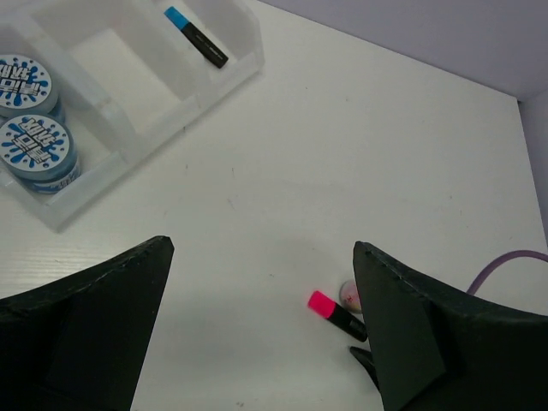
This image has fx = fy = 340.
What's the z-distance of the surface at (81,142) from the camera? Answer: About 396 mm from the camera.
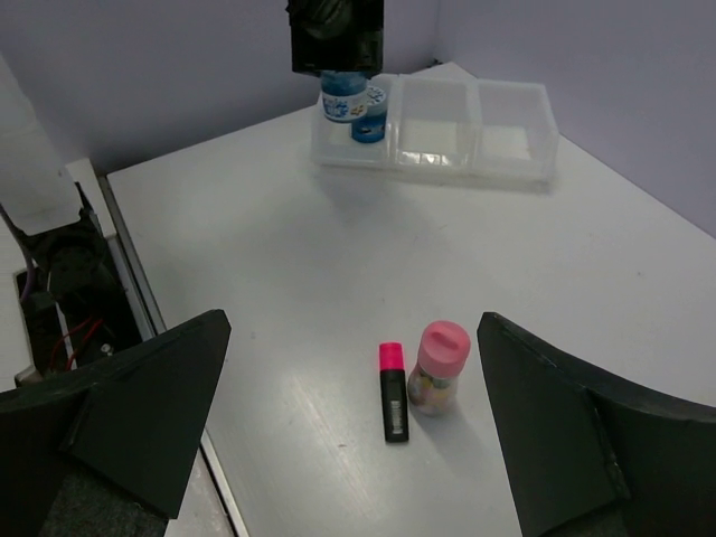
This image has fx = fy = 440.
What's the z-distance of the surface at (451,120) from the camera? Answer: About 771 mm from the camera.
